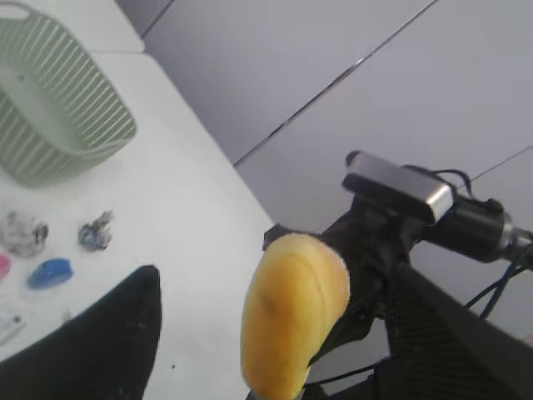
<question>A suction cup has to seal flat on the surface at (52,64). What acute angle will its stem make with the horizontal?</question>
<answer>About 10°.</answer>
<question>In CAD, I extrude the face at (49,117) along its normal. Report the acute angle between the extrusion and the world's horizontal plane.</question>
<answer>About 89°.</answer>
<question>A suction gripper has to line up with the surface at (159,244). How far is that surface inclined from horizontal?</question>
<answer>About 0°.</answer>
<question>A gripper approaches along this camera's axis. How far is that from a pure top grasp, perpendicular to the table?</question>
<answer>About 62°.</answer>
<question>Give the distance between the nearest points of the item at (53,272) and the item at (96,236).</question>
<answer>About 2 inches.</answer>
